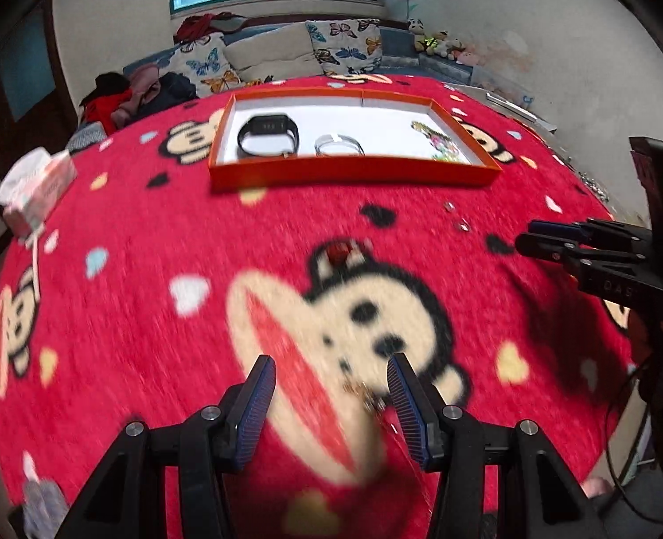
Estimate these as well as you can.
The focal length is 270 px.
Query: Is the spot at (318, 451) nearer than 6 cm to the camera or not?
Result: nope
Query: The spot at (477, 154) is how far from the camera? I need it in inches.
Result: Close to 11.1 in.
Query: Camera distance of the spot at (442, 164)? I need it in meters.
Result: Estimated at 0.235 m.
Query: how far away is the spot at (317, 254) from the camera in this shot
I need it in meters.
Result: I'd say 0.191 m.
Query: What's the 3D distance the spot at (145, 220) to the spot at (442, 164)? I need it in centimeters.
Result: I'd say 28.3 cm.
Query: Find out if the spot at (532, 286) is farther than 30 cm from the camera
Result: nope
